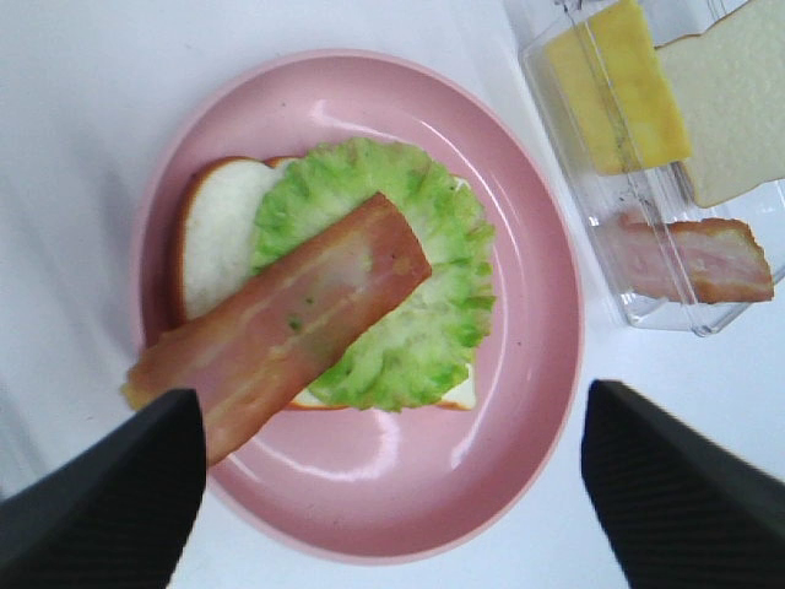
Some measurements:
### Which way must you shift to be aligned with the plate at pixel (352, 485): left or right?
Left.

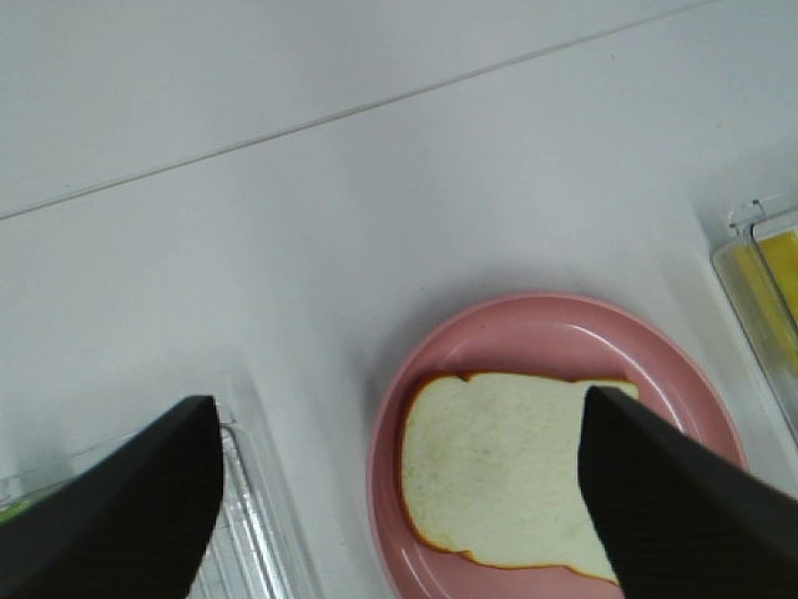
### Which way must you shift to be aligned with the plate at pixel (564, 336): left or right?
Right.

